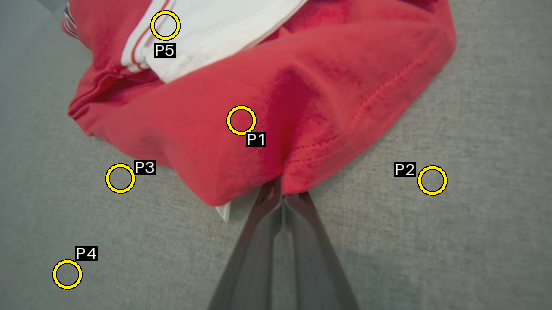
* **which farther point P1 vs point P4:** Point P4.
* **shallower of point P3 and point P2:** Point P2.
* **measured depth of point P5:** 13.0 centimetres.
